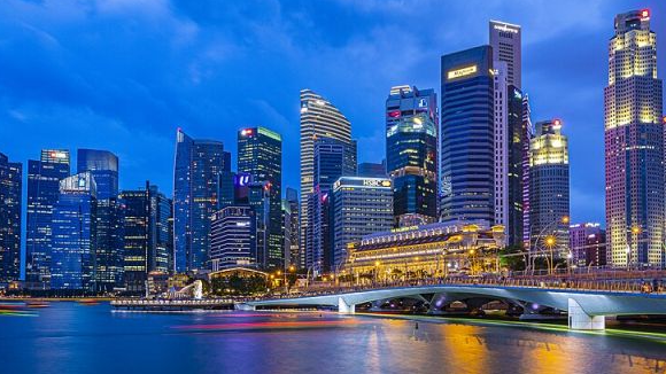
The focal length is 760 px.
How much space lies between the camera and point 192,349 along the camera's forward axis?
75492mm

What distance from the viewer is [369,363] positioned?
202 ft

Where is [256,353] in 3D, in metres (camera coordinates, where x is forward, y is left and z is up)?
(70.09, 7.00, -15.32)

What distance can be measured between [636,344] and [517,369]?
930 inches

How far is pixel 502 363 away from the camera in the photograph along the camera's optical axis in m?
59.5

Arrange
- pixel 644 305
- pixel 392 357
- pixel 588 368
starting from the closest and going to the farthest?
pixel 588 368, pixel 392 357, pixel 644 305

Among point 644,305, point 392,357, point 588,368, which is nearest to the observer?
point 588,368

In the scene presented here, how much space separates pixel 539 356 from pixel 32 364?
42.2 m

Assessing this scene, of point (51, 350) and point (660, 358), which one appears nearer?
point (660, 358)

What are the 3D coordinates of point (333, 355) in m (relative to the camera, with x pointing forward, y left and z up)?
(67.94, -0.05, -14.95)

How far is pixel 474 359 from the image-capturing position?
62281 mm

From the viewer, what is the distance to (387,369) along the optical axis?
57.0 metres

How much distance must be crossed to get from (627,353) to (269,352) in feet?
103

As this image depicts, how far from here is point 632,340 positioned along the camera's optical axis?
78.0 m

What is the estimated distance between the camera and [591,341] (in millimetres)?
75556

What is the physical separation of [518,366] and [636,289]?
85.7 feet

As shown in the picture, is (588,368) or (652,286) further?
(652,286)

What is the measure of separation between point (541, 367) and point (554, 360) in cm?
440

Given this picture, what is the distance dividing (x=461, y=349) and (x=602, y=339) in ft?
56.6

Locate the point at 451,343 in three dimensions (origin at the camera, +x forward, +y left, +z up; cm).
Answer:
(7741, -1205, -1588)

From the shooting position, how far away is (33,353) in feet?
236

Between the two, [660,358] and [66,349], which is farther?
[66,349]

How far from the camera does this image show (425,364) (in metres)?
59.6
